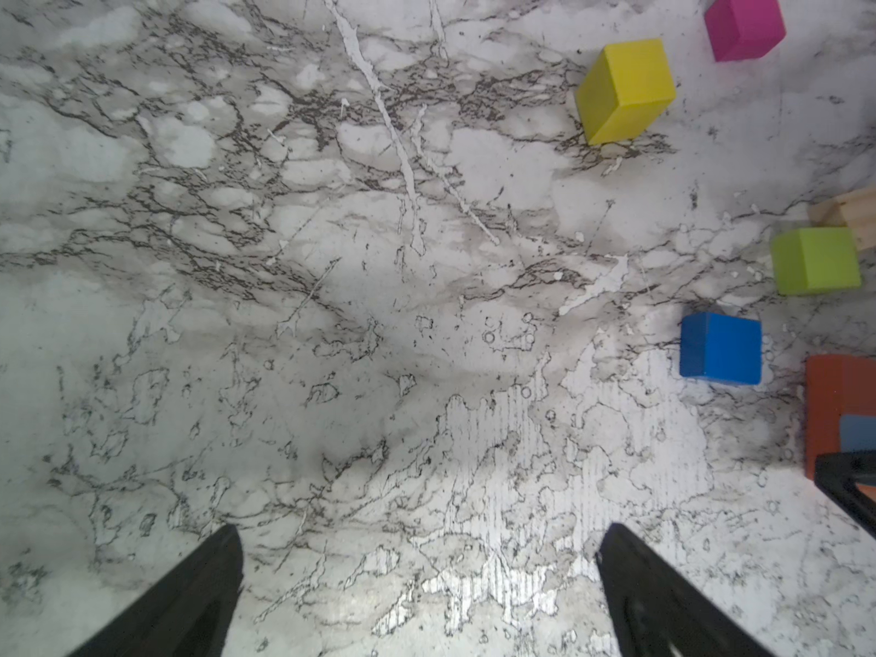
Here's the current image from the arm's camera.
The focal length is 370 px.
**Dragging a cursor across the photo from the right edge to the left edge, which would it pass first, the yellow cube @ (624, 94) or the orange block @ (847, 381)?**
the orange block

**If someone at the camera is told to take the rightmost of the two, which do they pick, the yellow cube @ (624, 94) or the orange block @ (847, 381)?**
the orange block

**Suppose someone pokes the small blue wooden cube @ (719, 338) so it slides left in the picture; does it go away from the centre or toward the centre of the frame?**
toward the centre

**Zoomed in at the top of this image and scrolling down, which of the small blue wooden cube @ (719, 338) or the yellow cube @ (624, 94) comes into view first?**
the yellow cube

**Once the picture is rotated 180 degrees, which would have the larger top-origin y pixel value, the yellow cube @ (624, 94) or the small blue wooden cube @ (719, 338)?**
the yellow cube

